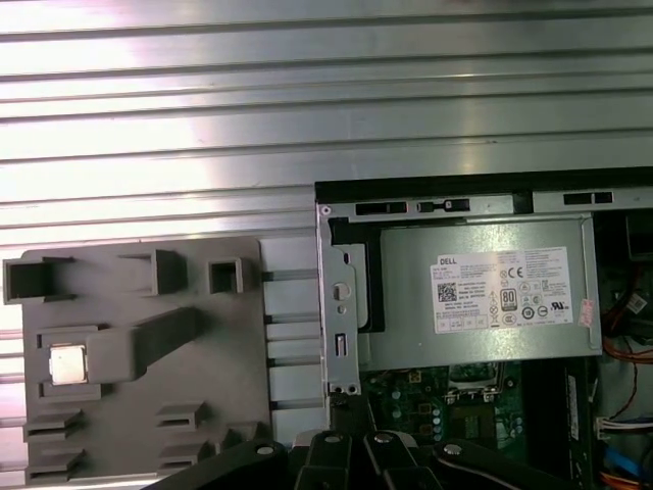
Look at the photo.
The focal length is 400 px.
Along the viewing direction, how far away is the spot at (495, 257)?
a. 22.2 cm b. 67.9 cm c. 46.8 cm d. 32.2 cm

a.

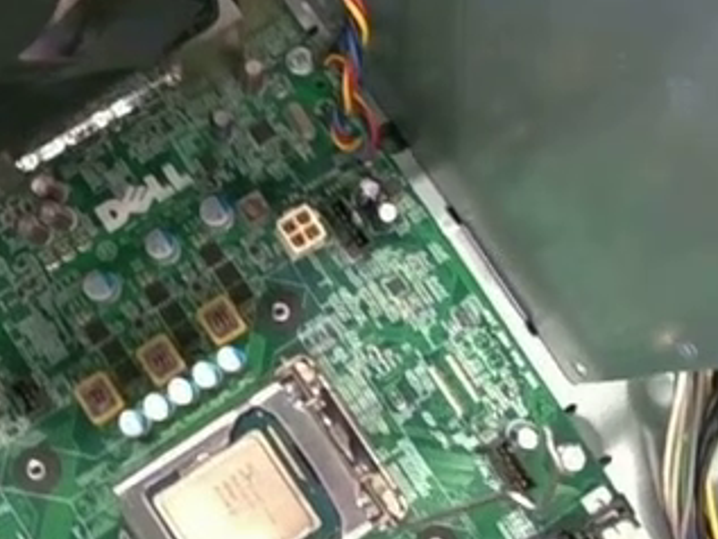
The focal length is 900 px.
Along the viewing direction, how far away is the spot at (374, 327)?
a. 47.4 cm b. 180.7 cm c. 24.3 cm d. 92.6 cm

c.

